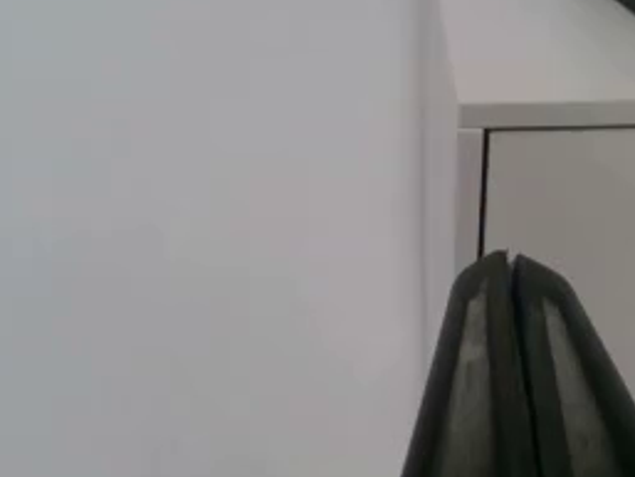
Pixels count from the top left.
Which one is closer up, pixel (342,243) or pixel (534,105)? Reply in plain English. Of pixel (342,243) and pixel (534,105), the shallower in depth is pixel (534,105).
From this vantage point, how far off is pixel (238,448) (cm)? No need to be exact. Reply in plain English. The z-distance from the camera to pixel (238,448) is 80 cm.
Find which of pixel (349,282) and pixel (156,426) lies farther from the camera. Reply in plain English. Comparing pixel (349,282) with pixel (156,426), the object at greater depth is pixel (156,426).
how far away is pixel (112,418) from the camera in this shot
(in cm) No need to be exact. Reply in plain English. In this image, the depth of pixel (112,418) is roughly 78 cm.
